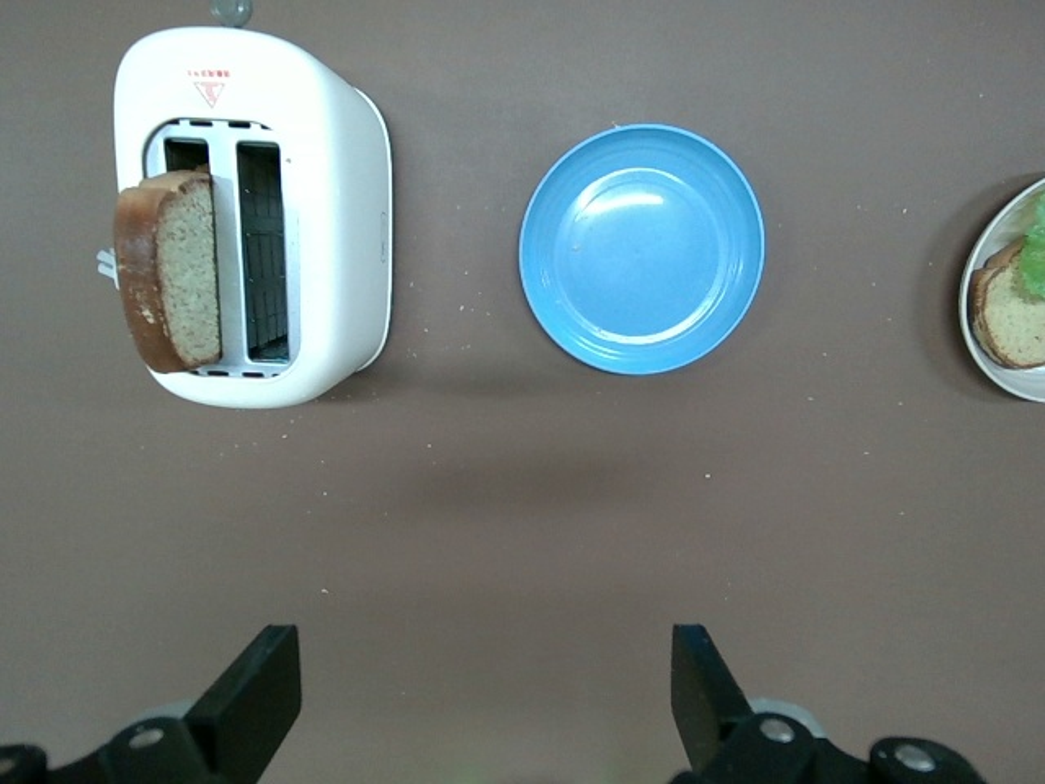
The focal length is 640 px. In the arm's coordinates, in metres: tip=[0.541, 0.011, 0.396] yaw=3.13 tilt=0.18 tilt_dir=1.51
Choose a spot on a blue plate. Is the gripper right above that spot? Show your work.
Blue plate: at (644, 236)
Spot straight below the gripper: (519, 348)
Gap right in the picture ≈ 0.106 m
Gap up in the picture ≈ 0.093 m
Picture right, in the arm's axes = (cos(yaw), sin(yaw)) = (cos(3.13), sin(3.13)) = (-1.000, 0.012)
Picture up, in the arm's axes = (-sin(yaw), cos(yaw)) = (-0.012, -1.000)
Move = gap right × picture right + gap up × picture up = 0.106 × (-1.000, 0.012) + 0.093 × (-0.012, -1.000) = (-0.107, -0.092) m
New position = tip + move = (0.541, 0.011) + (-0.107, -0.092) = (0.434, -0.081) m
Length of the move = √((-0.107)² + (-0.092)²) = 0.141 m
Lined up (within 0.02 m)? 0.141 ≥ 0.02, so no
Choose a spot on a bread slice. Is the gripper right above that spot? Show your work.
Bread slice: at (165, 216)
Spot straight below the gripper: (519, 348)
Gap right in the picture ≈ -0.170 m
Gap up in the picture ≈ 0.112 m
Picture right, in the arm's axes = (cos(yaw), sin(yaw)) = (cos(3.13), sin(3.13)) = (-1.000, 0.012)
Picture up, in the arm's axes = (-sin(yaw), cos(yaw)) = (-0.012, -1.000)
Move = gap right × picture right + gap up × picture up = -0.170 × (-1.000, 0.012) + 0.112 × (-0.012, -1.000) = (0.169, -0.114) m
New position = tip + move = (0.541, 0.011) + (0.169, -0.114) = (0.710, -0.103) m
Length of the move = √(0.169² + (-0.114)²) = 0.204 m
Lined up (within 0.02 m)? 0.204 ≥ 0.02, so no
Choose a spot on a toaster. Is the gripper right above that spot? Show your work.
Toaster: at (237, 105)
Spot straight below the gripper: (519, 348)
Gap right in the picture ≈ -0.150 m
Gap up in the picture ≈ 0.173 m
Picture right, in the arm's axes = (cos(yaw), sin(yaw)) = (cos(3.13), sin(3.13)) = (-1.000, 0.012)
Picture up, in the arm's axes = (-sin(yaw), cos(yaw)) = (-0.012, -1.000)
Move = gap right × picture right + gap up × picture up = -0.150 × (-1.000, 0.012) + 0.173 × (-0.012, -1.000) = (0.148, -0.175) m
New position = tip + move = (0.541, 0.011) + (0.148, -0.175) = (0.689, -0.164) m
Length of the move = √(0.148² + (-0.175)²) = 0.229 m
Lined up (within 0.02 m)? 0.229 ≥ 0.02, so no
